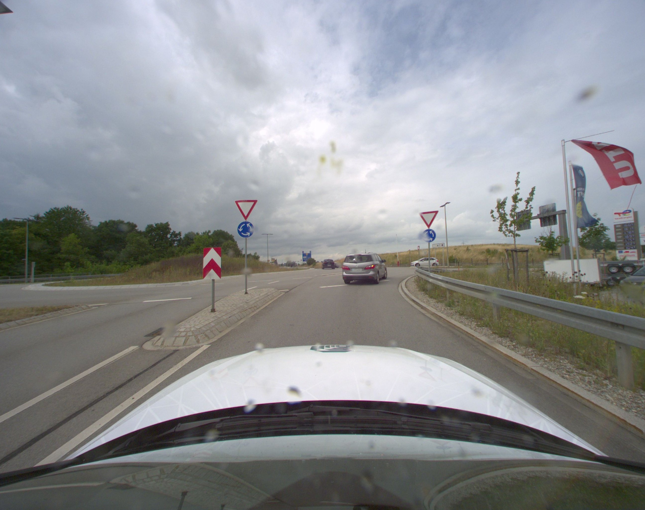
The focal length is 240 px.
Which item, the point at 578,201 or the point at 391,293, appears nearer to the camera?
the point at 391,293

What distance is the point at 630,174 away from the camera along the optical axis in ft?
35.9

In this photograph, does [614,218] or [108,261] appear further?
[108,261]

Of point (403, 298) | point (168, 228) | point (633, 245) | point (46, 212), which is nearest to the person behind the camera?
point (403, 298)

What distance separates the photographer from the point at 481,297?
4949 millimetres

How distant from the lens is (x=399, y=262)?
144ft

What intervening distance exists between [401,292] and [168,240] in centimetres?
7479

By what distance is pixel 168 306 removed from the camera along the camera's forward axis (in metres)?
7.58

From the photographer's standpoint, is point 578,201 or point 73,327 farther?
point 578,201

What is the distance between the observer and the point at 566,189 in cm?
1185

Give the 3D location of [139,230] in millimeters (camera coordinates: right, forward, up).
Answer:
(-49659, 63955, 6107)

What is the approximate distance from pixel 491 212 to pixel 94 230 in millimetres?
81084

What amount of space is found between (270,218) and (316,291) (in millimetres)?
3416

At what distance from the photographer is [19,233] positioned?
4292cm

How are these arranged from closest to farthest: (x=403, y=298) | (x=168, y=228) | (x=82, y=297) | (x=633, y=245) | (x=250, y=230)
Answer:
(x=403, y=298), (x=250, y=230), (x=82, y=297), (x=633, y=245), (x=168, y=228)

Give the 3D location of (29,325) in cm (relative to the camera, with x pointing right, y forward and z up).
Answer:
(-708, 575, -169)

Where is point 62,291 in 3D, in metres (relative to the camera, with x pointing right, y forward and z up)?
(-15.03, 13.73, -2.16)

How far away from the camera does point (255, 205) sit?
8.58 meters

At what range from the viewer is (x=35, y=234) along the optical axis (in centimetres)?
4660

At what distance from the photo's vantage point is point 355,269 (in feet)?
37.8

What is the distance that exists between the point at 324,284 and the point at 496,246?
65143mm

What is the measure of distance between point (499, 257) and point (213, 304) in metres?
59.7

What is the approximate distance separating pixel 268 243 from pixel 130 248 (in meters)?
53.3
